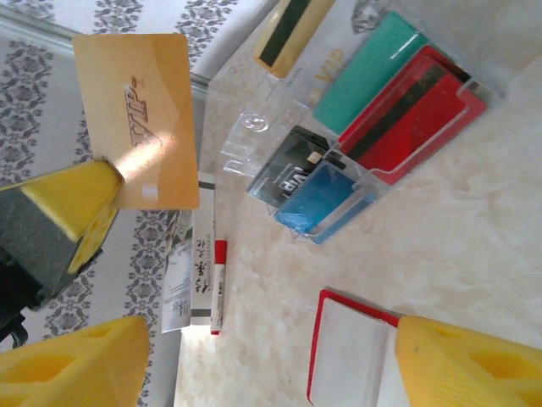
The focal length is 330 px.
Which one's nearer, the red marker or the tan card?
The tan card
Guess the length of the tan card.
8.5cm
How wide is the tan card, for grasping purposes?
5.3cm
